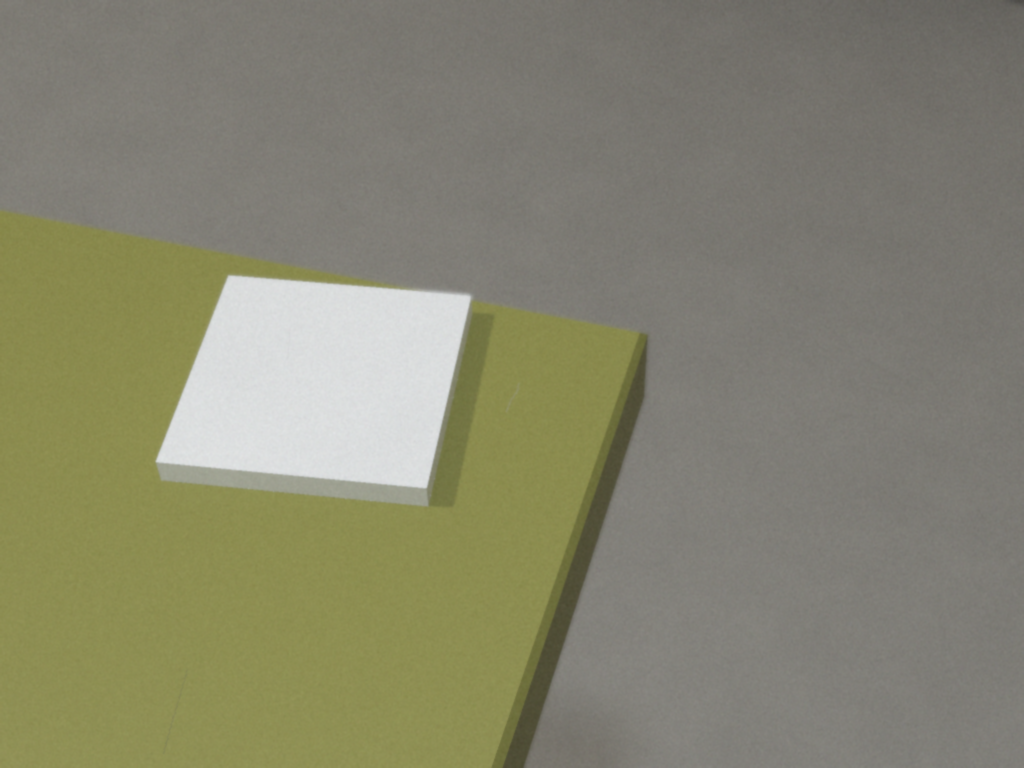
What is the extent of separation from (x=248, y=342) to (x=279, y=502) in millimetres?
52

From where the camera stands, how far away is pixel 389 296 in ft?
1.413

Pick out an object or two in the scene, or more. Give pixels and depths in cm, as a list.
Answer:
- tile (320, 391): 40.7 cm

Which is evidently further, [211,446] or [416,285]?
[416,285]

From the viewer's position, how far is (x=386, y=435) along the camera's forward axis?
39.6cm

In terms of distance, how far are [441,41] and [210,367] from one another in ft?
4.149

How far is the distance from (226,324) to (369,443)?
61 mm

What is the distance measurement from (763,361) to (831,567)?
21.5 cm

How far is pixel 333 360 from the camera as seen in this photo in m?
0.414

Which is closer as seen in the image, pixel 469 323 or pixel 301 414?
pixel 301 414

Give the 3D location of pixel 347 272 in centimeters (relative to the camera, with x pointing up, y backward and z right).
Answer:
(9.9, -138.7, -14.7)

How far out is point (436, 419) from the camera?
0.399 meters

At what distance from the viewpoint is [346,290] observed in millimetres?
433

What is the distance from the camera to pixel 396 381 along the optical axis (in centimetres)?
40.9

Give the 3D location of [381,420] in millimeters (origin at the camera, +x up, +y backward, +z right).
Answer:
(-9, -399, -34)

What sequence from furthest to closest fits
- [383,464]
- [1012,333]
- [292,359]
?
[1012,333], [292,359], [383,464]

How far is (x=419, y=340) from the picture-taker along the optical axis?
0.419m

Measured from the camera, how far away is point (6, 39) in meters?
1.649
